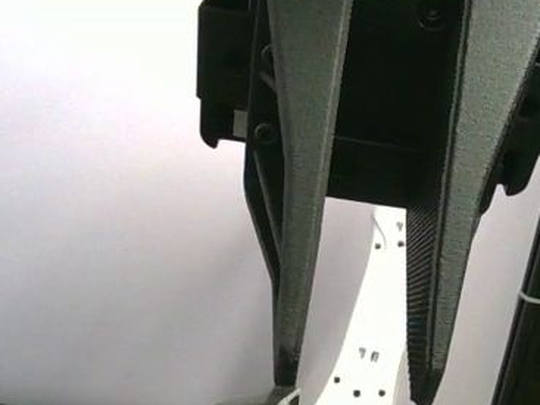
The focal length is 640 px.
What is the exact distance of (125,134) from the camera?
2.344 feet

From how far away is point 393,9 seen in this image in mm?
164

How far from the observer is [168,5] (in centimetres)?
69.6

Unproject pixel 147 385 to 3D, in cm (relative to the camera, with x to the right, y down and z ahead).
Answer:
(-14.0, 21.3, 75.2)

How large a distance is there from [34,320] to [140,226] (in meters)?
0.160

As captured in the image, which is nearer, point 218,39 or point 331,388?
point 218,39

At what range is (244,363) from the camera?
0.750 meters

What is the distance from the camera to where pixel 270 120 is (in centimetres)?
18.4

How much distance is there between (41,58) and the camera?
2.311 feet

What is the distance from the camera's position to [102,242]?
28.72 inches

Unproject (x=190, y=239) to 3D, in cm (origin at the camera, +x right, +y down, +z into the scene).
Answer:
(-8.6, 4.2, 72.9)

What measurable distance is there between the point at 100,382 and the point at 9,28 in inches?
15.47

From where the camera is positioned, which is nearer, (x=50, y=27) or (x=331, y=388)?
(x=331, y=388)

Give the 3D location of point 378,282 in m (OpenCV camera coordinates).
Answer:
(0.084, 0.061, 0.484)

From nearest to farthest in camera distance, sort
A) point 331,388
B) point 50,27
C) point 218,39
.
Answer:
point 218,39
point 331,388
point 50,27

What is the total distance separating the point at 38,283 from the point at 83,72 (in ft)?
0.769

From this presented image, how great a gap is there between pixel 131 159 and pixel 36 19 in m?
0.168

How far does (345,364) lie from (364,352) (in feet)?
0.055

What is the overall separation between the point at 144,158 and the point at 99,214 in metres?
0.080

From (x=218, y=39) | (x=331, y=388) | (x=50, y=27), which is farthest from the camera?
(x=50, y=27)

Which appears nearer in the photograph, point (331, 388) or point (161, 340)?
point (331, 388)

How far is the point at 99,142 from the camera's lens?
715mm

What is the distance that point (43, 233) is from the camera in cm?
72.9
